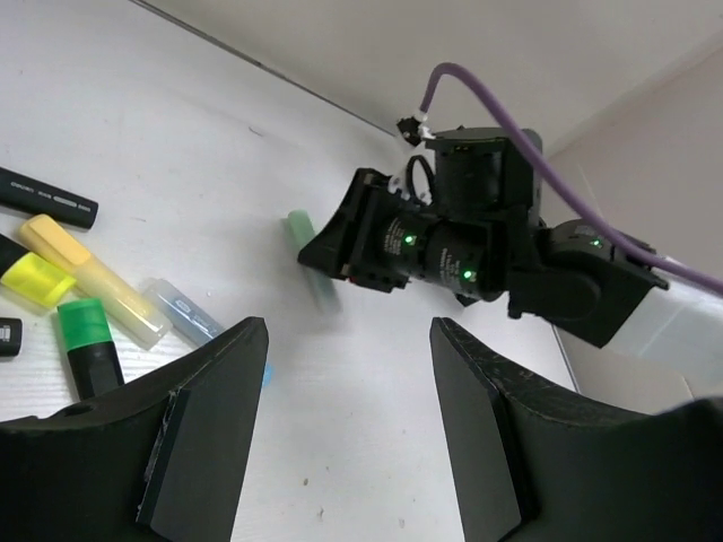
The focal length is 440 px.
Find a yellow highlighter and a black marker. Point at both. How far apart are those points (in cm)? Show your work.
Yellow highlighter: at (41, 232), depth ~ 28.8 cm
Black marker: at (26, 194), depth ~ 29.6 cm
Gap in the image plane ~ 3.0 cm
Depth gap = 29.6 - 28.8 = 0.8 cm
Total distance = sqrt(gap in the image plane**2 + depth gap**2) = sqrt(3.0**2 + 0.8**2) = 3.1 cm
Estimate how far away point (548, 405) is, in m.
0.072
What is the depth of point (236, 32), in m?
0.548
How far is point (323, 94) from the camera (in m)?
0.659
